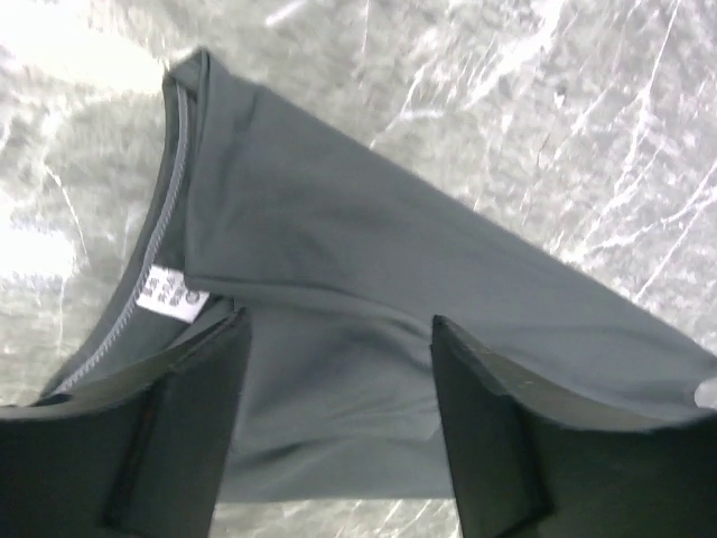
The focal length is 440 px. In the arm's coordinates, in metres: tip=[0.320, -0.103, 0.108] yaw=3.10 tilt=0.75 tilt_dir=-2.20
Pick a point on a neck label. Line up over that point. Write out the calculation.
Neck label: at (170, 294)
Going straight down, the gripper lands at: (263, 259)
Gap right in the picture: about -0.048 m
Gap up in the picture: about -0.013 m
Picture right, in the arm's axes = (cos(yaw), sin(yaw)) = (cos(3.10), sin(3.10)) = (-0.999, 0.042)
Picture up, in the arm's axes = (-sin(yaw), cos(yaw)) = (-0.042, -0.999)
Move = gap right * picture right + gap up * picture up = -0.048 * (-0.999, 0.042) + (-0.013) * (-0.042, -0.999) = (0.048, 0.011) m
New position = tip + move = (0.320, -0.103) + (0.048, 0.011) = (0.368, -0.092) m
Distance to move = sqrt(0.048^2 + 0.011^2) = 0.049 m
Lined up before moving (within 0.02 m)? 0.049 >= 0.02, so no
